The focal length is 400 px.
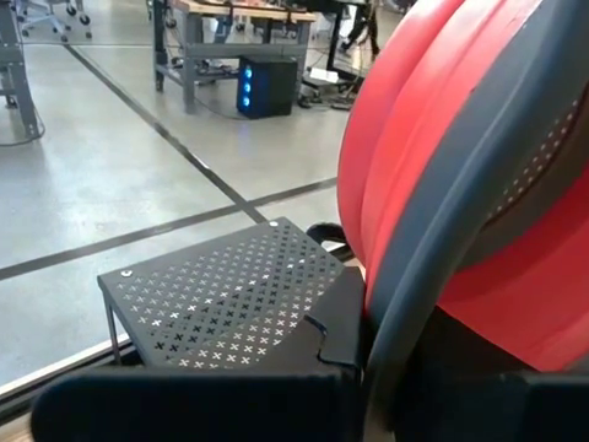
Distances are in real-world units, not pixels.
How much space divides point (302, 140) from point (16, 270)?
219.6 cm

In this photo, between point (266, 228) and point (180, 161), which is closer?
point (266, 228)

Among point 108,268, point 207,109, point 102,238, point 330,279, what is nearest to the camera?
point 330,279

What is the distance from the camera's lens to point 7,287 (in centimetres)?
166.5

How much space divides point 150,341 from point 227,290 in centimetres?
8.4

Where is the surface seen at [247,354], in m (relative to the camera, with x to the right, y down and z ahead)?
(-0.038, 0.108, 0.325)

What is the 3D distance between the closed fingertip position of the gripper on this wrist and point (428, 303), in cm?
4.4

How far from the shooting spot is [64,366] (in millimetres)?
437

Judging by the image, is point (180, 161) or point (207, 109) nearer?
point (180, 161)

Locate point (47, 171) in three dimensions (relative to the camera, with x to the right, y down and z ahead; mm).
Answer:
(-1447, -292, 2453)

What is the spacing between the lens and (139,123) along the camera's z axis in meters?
3.20

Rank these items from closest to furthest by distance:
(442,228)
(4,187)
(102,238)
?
(442,228) → (102,238) → (4,187)

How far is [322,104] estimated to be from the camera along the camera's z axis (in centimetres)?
417.4

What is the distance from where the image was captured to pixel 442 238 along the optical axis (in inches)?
2.41

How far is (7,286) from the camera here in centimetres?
167.1

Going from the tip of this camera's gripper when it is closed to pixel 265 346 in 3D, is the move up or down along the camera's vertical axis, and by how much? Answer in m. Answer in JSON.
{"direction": "down", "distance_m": 0.085}

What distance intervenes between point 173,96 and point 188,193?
173.0cm

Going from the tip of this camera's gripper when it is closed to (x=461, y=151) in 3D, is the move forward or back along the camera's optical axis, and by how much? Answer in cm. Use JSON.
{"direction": "back", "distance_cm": 4.7}

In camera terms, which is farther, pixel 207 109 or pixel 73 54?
pixel 73 54

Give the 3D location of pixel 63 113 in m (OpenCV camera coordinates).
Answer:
(-1.743, -0.813, 3.152)

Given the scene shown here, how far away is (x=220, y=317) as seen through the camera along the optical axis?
355mm

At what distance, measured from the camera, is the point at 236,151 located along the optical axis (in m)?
3.00

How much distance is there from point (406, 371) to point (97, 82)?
170.38 inches

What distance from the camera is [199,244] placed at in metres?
0.44

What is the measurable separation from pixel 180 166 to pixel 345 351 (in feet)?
9.11

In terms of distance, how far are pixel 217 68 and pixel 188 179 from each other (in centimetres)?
150.4

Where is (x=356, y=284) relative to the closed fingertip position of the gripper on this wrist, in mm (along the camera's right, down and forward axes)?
(-5, -5, -15)
